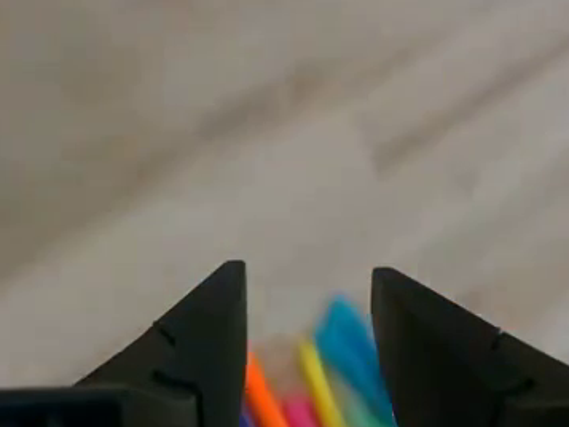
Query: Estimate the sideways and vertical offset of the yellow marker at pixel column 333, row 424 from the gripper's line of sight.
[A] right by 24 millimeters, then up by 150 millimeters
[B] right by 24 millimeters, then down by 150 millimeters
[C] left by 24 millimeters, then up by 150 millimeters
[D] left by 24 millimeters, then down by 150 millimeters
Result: [B] right by 24 millimeters, then down by 150 millimeters
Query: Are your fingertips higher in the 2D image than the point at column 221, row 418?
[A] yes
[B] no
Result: [A] yes
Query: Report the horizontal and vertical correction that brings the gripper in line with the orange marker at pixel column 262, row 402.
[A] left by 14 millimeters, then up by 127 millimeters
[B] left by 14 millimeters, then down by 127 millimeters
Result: [B] left by 14 millimeters, then down by 127 millimeters
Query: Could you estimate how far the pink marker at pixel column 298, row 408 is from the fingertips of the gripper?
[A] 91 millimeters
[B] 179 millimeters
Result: [B] 179 millimeters
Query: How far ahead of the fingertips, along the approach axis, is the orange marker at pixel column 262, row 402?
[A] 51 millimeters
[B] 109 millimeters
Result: [B] 109 millimeters
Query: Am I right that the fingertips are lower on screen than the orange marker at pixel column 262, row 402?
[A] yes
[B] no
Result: [B] no
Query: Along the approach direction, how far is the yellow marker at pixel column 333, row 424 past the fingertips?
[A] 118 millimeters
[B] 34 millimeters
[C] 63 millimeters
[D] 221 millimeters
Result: [A] 118 millimeters
